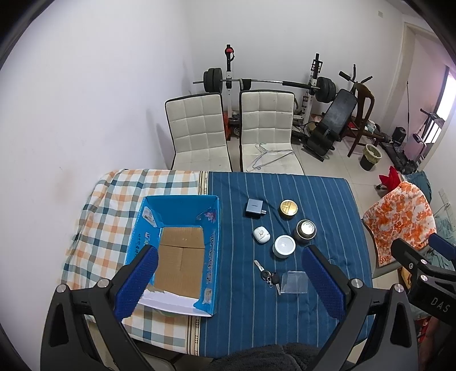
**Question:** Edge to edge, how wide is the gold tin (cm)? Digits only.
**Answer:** 7

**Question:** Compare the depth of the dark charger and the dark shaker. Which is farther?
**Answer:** dark charger

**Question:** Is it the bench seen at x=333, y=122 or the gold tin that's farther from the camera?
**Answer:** bench

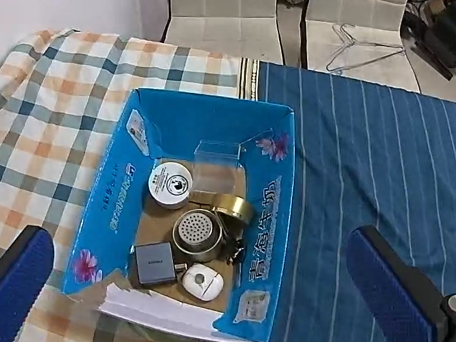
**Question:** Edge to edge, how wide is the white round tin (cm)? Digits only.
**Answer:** 7

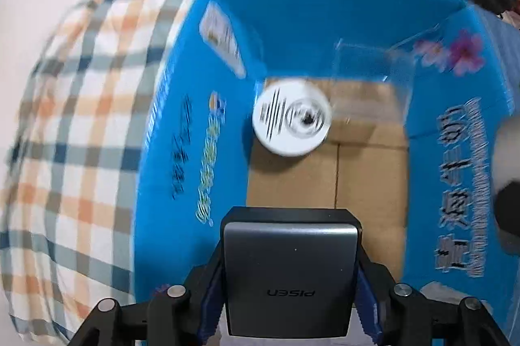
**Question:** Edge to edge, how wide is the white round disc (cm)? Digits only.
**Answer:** 7

